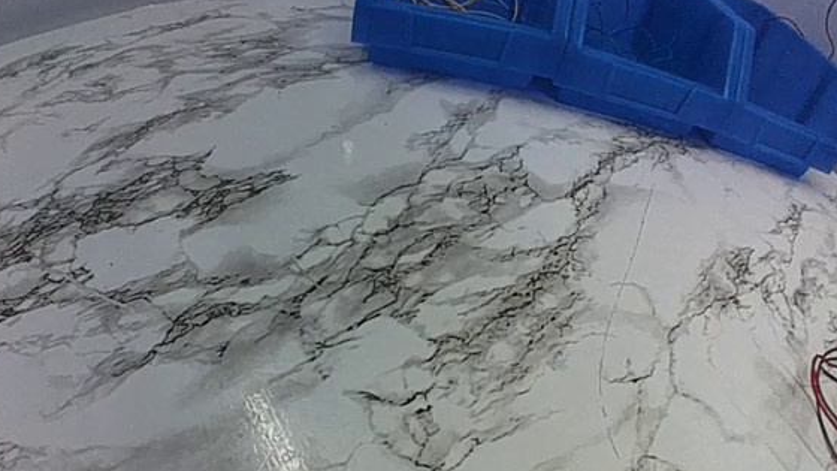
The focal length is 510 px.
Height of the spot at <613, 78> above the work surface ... 4 cm.
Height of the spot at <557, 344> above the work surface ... 0 cm.
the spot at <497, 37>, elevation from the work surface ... 5 cm.
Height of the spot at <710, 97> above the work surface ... 5 cm.
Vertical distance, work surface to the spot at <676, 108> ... 3 cm.
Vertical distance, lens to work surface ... 18 cm.
